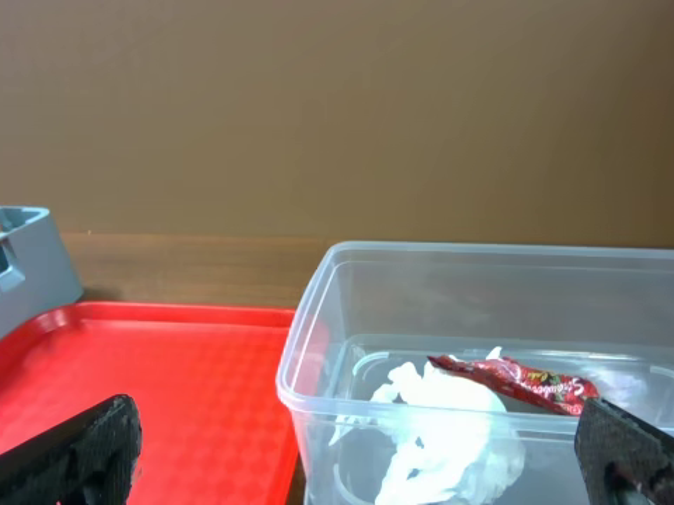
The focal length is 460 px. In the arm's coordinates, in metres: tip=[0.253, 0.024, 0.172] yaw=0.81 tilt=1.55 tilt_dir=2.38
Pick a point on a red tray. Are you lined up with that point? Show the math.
Red tray: pixel (183, 357)
Where the gripper would land if lowered straight down: below the picture
Offset right in the picture ≈ -0.161 m
Offset up in the picture ≈ 0.250 m
Picture right, in the arm's axes = (cos(yaw), sin(yaw)) = (cos(0.81), sin(0.81)) = (0.689, 0.724)
Picture up, in the arm's axes = (-sin(yaw), cos(yaw)) = (-0.724, 0.689)
Move = offset right * picture right + offset up * picture up = -0.161 * (0.689, 0.724) + 0.250 * (-0.724, 0.689) = (-0.292, 0.056) m
New position = tip + move = (0.253, 0.024) + (-0.292, 0.056) = (-0.039, 0.080) m
Length of the move = sqrt((-0.292)^2 + 0.056^2) = 0.297 m
Lined up (within 0.02 m)? 0.297 >= 0.02, so no
